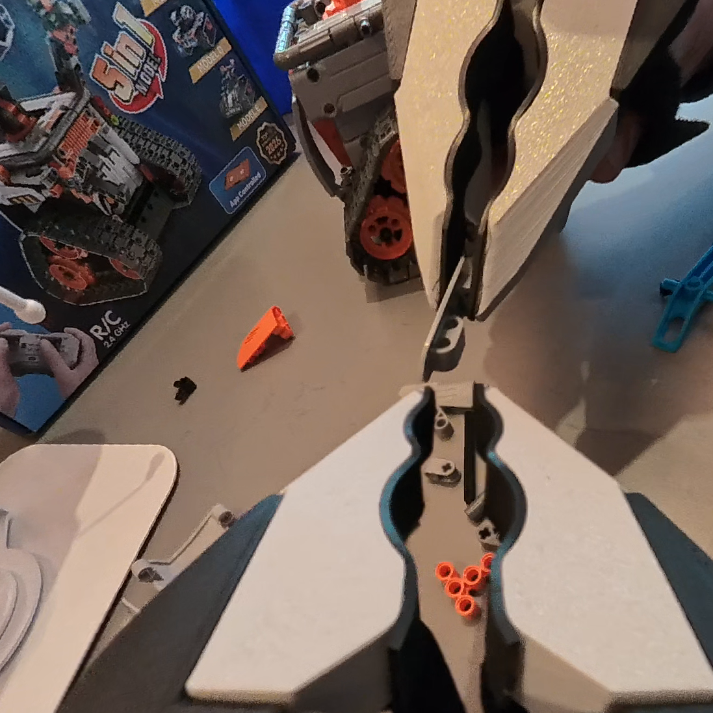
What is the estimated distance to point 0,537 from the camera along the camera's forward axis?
332mm

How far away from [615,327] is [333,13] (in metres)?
0.214

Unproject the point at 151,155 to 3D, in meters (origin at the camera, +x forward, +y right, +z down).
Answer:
(0.435, -0.136, -0.134)

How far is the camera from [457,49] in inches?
6.35

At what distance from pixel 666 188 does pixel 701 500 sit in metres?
0.188

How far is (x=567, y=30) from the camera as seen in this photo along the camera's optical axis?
14.8cm

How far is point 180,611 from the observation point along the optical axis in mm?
74

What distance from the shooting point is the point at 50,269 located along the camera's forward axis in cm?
39.9

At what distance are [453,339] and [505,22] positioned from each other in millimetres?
94

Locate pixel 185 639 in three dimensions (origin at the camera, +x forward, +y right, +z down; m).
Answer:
(0.069, -0.022, 0.038)

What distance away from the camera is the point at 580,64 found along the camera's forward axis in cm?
14.3

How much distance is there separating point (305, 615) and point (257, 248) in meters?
0.395

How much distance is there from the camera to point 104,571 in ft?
0.917

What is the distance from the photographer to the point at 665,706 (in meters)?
0.050

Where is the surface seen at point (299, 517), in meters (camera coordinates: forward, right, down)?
(0.089, -0.009, 0.028)

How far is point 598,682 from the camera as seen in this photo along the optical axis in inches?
2.09
